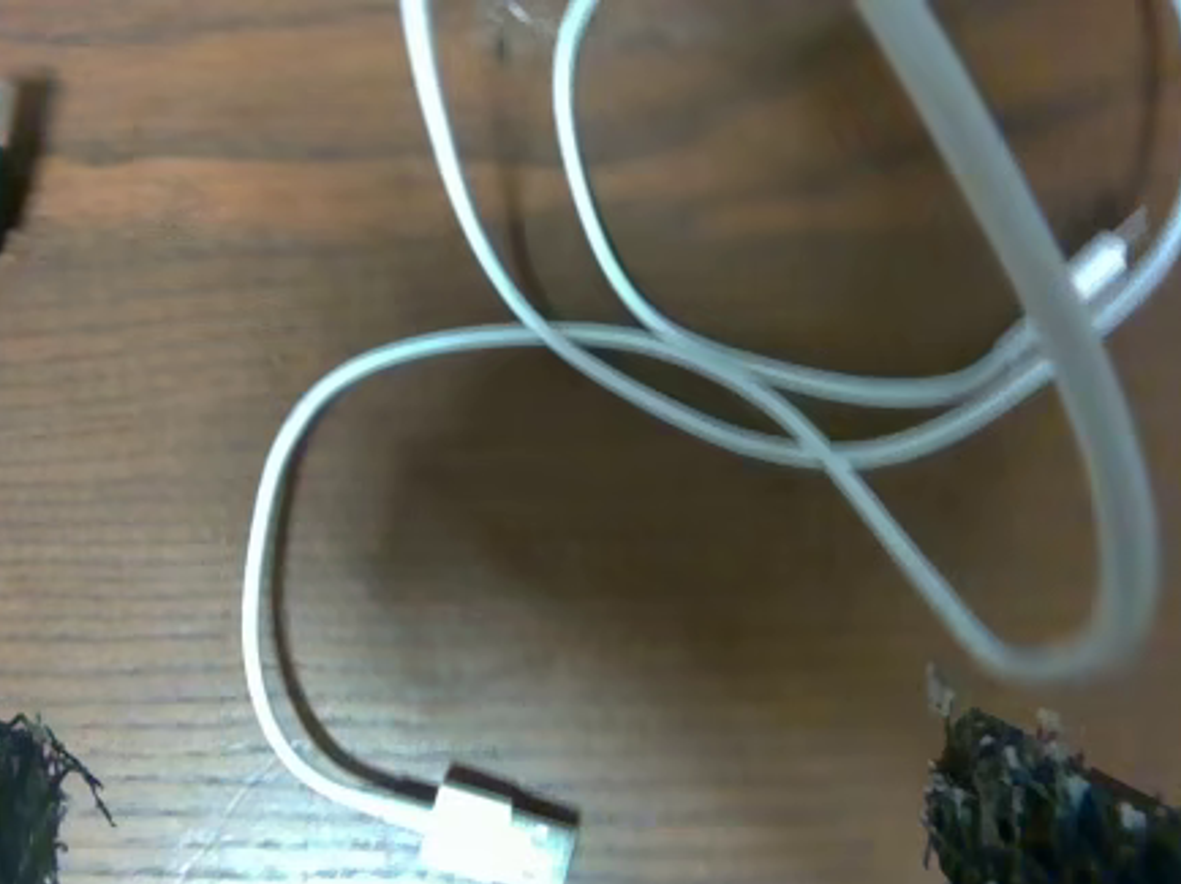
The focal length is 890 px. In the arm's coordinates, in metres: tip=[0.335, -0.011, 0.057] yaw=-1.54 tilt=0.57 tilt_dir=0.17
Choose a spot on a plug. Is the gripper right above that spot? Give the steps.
Plug: at (502, 833)
Going straight down, the gripper lands at: (506, 726)
Offset right in the image ≈ -0.001 m
Offset up in the image ≈ -0.019 m
Image right, in the arm's axes = (cos(yaw), sin(yaw)) = (cos(-1.54), sin(-1.54)) = (0.031, -1.000)
Image up, in the arm's axes = (-sin(yaw), cos(yaw)) = (1.000, 0.031)
Move = offset right × image right + offset up × image up = -0.001 × (0.031, -1.000) + (-0.019) × (1.000, 0.031) = (-0.019, 0.000) m
Target = tip + move = (0.335, -0.011) + (-0.019, 0.000) = (0.316, -0.011) m
Distance to move = √((-0.019)² + 0.000²) = 0.019 m
Lined up (within 0.02 m)? 0.019 < 0.02, so yes
